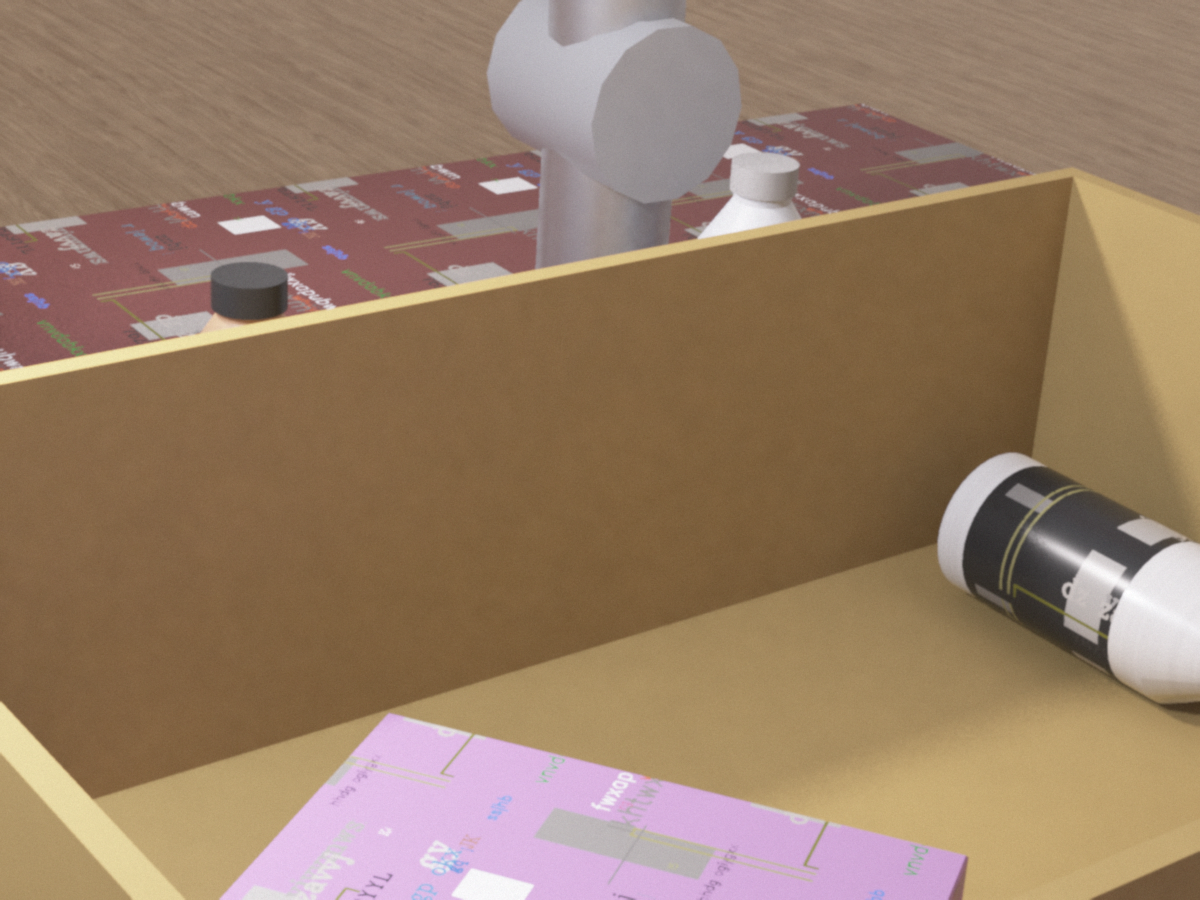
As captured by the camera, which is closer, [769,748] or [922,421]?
[769,748]

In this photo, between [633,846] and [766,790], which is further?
[766,790]

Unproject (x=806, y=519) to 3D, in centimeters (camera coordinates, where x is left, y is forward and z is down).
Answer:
(-8.9, 103.2, 3.0)

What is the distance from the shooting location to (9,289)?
1.319 meters

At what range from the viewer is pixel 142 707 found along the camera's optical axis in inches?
33.70

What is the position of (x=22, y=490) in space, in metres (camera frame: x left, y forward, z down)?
(0.191, 0.793, 0.013)

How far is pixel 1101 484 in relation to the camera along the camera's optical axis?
3.534 ft

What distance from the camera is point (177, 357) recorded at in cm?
81.1

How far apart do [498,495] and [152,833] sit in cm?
18.5

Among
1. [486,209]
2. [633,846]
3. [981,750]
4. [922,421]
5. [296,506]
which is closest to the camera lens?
[633,846]

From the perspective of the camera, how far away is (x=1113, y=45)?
5037 millimetres

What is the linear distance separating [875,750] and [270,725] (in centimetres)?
23.1

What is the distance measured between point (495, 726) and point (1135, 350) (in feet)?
1.102

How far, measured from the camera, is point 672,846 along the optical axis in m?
0.749

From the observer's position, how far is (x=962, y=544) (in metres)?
1.011

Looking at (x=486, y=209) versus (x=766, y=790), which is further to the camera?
(x=486, y=209)

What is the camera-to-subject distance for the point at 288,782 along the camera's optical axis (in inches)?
34.48

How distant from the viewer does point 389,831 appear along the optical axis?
74.7cm

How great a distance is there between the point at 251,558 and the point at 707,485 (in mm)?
213

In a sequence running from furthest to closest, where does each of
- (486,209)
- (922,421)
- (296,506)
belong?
(486,209) > (922,421) > (296,506)

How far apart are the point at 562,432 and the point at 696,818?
0.211 meters

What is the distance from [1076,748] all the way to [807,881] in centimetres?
23.2

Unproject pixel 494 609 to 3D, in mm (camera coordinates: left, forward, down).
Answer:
(41, 941, 63)
